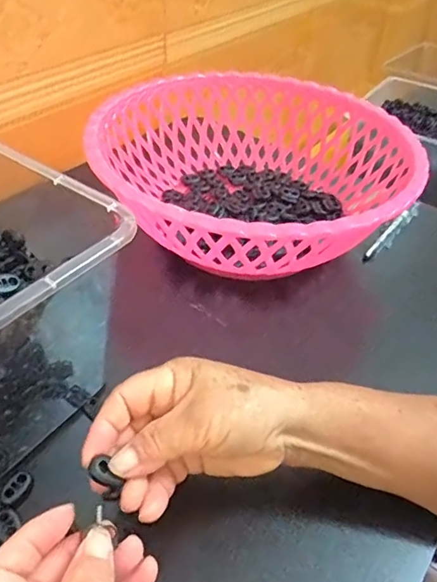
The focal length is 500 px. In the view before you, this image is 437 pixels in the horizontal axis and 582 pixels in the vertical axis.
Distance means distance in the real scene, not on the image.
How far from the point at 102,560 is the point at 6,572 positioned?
4.0 cm

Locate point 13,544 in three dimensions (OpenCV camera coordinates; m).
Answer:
(-0.091, 0.113, 0.221)

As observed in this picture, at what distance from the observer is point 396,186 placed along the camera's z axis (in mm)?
458

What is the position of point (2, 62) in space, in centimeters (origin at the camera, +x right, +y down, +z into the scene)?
(-21.0, -22.2, 48.6)

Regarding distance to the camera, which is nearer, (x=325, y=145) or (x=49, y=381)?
(x=49, y=381)

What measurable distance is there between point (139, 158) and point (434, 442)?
38.7cm

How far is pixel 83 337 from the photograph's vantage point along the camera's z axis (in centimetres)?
31.3

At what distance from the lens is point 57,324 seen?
0.289 m

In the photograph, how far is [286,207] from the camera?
0.511m

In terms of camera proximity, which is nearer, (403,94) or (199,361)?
(199,361)

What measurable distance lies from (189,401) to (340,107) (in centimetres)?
39.9

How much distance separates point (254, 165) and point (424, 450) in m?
0.384

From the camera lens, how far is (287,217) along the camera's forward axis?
0.497 m

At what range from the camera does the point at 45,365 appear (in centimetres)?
29.4

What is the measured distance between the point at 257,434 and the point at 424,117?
3.441ft

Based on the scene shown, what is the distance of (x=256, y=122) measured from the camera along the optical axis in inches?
22.59

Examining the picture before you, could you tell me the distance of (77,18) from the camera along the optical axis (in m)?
0.527

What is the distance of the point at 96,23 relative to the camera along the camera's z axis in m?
0.546

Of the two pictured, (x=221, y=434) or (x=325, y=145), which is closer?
(x=221, y=434)

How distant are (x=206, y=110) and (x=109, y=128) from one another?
13.2cm

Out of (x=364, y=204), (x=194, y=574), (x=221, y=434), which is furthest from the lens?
(x=364, y=204)

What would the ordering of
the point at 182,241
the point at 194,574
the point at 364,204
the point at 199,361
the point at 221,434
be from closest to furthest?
the point at 221,434 → the point at 199,361 → the point at 194,574 → the point at 182,241 → the point at 364,204

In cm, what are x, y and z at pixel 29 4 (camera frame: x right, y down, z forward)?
(-18.0, -27.3, 47.6)
